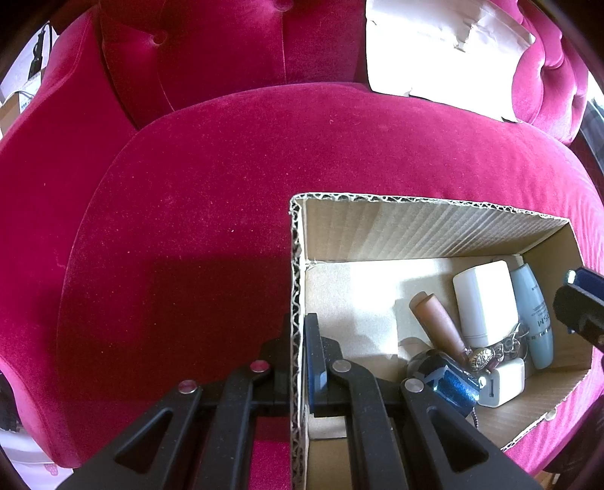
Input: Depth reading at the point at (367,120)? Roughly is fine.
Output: approx. 202 mm
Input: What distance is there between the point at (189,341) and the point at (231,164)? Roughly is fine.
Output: approx. 149 mm
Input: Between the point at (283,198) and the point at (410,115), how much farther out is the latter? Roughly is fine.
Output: approx. 37 mm
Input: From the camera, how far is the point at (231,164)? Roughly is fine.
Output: approx. 189 mm
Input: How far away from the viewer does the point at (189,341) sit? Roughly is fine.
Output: approx. 132 mm
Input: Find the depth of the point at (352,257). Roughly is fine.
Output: approx. 133 mm
